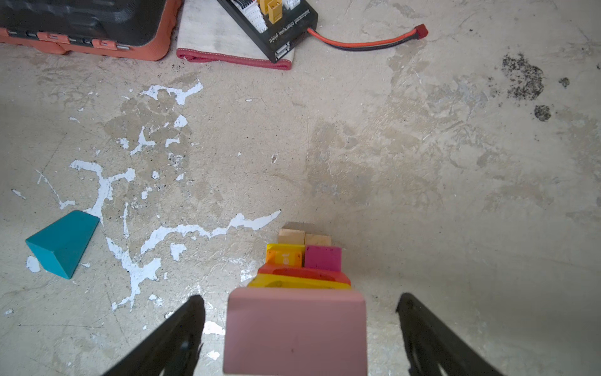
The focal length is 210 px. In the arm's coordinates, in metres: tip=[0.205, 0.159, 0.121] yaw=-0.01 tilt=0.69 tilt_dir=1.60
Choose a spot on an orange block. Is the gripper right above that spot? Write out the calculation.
Orange block: pixel (284, 258)
Going straight down, the gripper lands at: (297, 307)
Offset right in the image ~ -0.013 m
Offset up in the image ~ 0.013 m
Image right, in the arm's axes = (cos(yaw), sin(yaw)) = (cos(-0.01), sin(-0.01)) = (1.000, -0.010)
Image up, in the arm's axes = (-sin(yaw), cos(yaw)) = (0.010, 1.000)
Move = offset right * image right + offset up * image up = -0.013 * (1.000, -0.010) + 0.013 * (0.010, 1.000) = (-0.013, 0.013) m
New position = tip + move = (0.205, 0.159) + (-0.013, 0.013) = (0.192, 0.172) m
Length of the move = sqrt((-0.013)**2 + 0.013**2) = 0.018 m
Lined up (within 0.02 m)? 0.018 < 0.02, so yes
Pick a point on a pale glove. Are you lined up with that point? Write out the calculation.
Pale glove: pixel (221, 35)
Going straight down, the gripper lands at: (297, 307)
Offset right in the image ~ -0.090 m
Offset up in the image ~ 0.238 m
Image right, in the arm's axes = (cos(yaw), sin(yaw)) = (cos(-0.01), sin(-0.01)) = (1.000, -0.010)
Image up, in the arm's axes = (-sin(yaw), cos(yaw)) = (0.010, 1.000)
Move = offset right * image right + offset up * image up = -0.090 * (1.000, -0.010) + 0.238 * (0.010, 1.000) = (-0.088, 0.239) m
New position = tip + move = (0.205, 0.159) + (-0.088, 0.239) = (0.117, 0.398) m
Length of the move = sqrt((-0.088)**2 + 0.239**2) = 0.255 m
Lined up (within 0.02 m)? 0.255 >= 0.02, so no
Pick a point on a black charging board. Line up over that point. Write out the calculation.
Black charging board: pixel (281, 23)
Going straight down, the gripper lands at: (297, 307)
Offset right in the image ~ -0.019 m
Offset up in the image ~ 0.236 m
Image right, in the arm's axes = (cos(yaw), sin(yaw)) = (cos(-0.01), sin(-0.01)) = (1.000, -0.010)
Image up, in the arm's axes = (-sin(yaw), cos(yaw)) = (0.010, 1.000)
Move = offset right * image right + offset up * image up = -0.019 * (1.000, -0.010) + 0.236 * (0.010, 1.000) = (-0.017, 0.236) m
New position = tip + move = (0.205, 0.159) + (-0.017, 0.236) = (0.188, 0.395) m
Length of the move = sqrt((-0.017)**2 + 0.236**2) = 0.237 m
Lined up before moving (within 0.02 m)? 0.237 >= 0.02, so no
